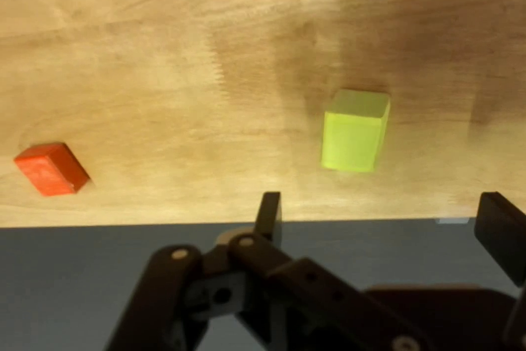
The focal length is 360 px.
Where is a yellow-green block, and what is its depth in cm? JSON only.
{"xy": [357, 114], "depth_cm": 17.5}
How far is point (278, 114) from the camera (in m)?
0.219
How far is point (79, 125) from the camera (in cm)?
23.8
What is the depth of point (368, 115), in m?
0.175
